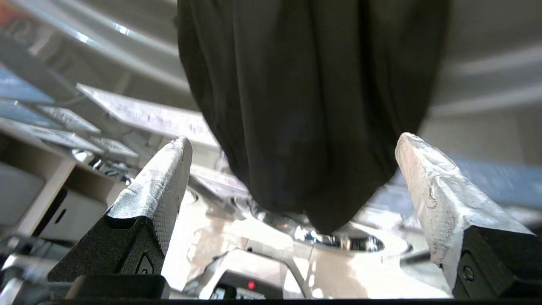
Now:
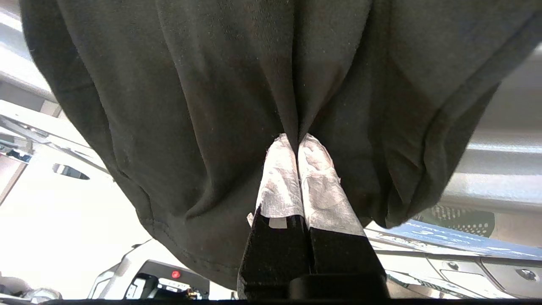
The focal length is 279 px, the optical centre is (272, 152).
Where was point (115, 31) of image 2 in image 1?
[224, 39]
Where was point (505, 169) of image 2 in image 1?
[502, 90]
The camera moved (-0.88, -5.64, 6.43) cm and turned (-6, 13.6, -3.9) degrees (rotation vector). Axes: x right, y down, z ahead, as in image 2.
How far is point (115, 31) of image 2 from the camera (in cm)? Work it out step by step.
Match in image 1: (224, 39)
Lens distortion: small
Corrected for the turn = (224, 39) rotated by (6, -13.6, 3.9) degrees = (157, -12)
Shift in y = -12 - 31 = -43 px
Pixels from centre = -12 - 152 = -164 px
Depth = (focal length * move down - pixels from centre * move ahead) / shift = (279 * (-5.64) - (-164) * 6.43) / (-43) = (-1573.56 - (-1054.52)) / (-43) = -519.04 / (-43) = 12.1 cm
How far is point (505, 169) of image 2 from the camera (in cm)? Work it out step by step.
Match in image 1: (502, 90)
Lens distortion: small
Corrected for the turn = (502, 90) rotated by (6, -13.6, 3.9) degrees = (415, 82)
Shift in x = 415 - 505 = -90 px
Pixels from centre = 415 - 272 = 143 px
Depth = (focal length * move right - pixels from centre * move ahead) / shift = (279 * (-0.88) - 143 * 6.43) / (-90) = (-245.52 - 919.49) / (-90) = -1165.01 / (-90) = 12.9 cm
